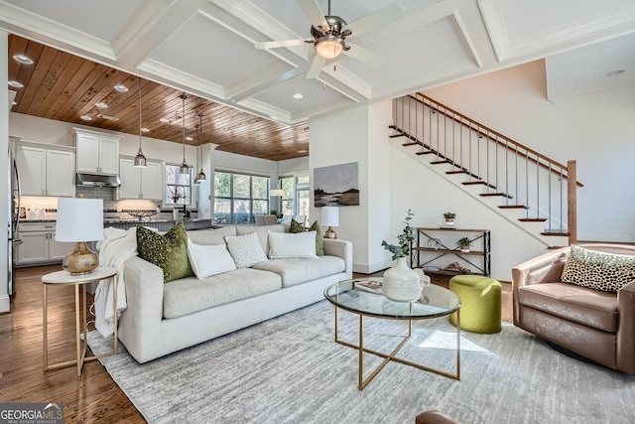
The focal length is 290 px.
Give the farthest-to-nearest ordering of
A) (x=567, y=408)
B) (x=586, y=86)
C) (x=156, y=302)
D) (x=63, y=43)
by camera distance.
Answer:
1. (x=586, y=86)
2. (x=63, y=43)
3. (x=156, y=302)
4. (x=567, y=408)

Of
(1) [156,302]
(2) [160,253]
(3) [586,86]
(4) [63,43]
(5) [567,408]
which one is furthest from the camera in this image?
(3) [586,86]

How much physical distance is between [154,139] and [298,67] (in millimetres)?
5391

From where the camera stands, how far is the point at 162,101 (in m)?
4.93

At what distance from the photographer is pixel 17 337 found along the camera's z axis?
2.49 meters

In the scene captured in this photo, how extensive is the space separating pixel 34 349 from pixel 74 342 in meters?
0.25

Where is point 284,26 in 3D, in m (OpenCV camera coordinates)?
(-0.35, -1.95, 3.06)

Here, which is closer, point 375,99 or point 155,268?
point 155,268

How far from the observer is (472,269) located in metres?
4.78

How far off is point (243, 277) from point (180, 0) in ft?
8.12

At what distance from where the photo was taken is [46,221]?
565 centimetres

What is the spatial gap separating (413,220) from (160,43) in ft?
15.1

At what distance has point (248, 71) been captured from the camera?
13.3 feet

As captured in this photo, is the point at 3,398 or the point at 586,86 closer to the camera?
the point at 3,398

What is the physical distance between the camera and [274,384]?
5.96 feet

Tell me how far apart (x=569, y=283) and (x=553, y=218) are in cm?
289

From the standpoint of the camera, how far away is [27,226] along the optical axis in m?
5.46

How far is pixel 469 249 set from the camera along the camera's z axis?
15.6 feet

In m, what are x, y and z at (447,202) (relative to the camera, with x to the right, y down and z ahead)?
(2.25, -0.17, 5.02)

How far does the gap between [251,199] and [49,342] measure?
294 inches

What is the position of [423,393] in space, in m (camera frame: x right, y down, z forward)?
(0.62, 1.07, 1.72)

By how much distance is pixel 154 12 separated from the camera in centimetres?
275

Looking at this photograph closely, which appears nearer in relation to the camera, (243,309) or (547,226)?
(243,309)
